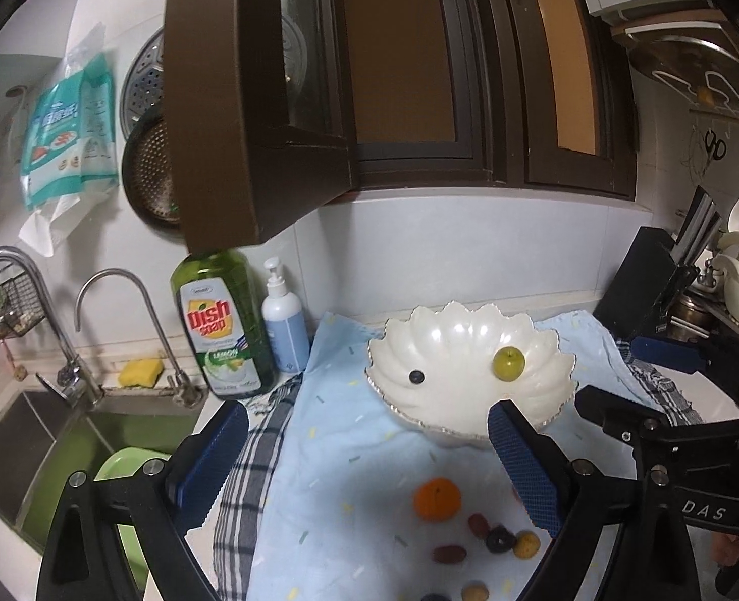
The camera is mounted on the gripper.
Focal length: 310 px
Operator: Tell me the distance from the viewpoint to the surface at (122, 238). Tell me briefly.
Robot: 40.4 cm or so.
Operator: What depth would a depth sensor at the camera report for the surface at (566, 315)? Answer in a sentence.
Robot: The depth is 50.4 cm.
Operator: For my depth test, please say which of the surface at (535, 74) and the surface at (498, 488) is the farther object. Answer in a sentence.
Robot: The surface at (535, 74) is further.
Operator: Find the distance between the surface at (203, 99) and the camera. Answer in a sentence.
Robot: It's roughly 12.8 cm from the lens.
